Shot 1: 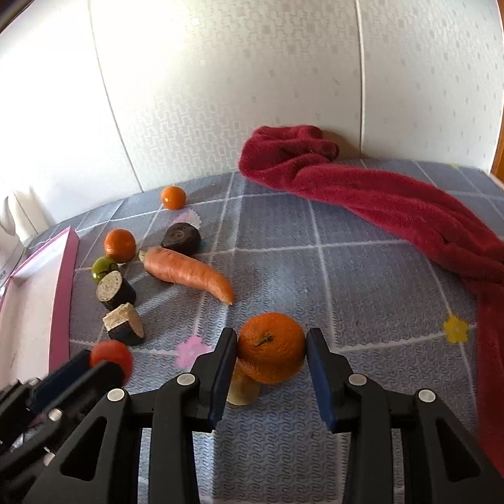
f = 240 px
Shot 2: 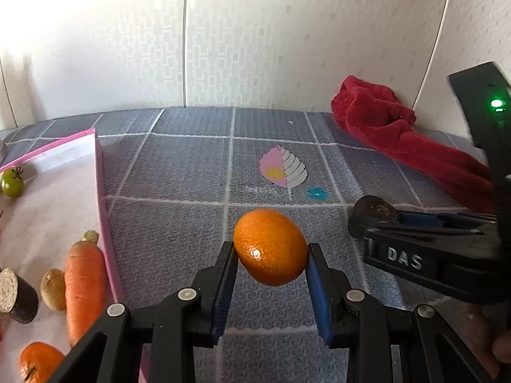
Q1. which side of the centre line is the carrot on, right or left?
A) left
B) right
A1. A) left

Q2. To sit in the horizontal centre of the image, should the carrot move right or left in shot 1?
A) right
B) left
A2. A) right

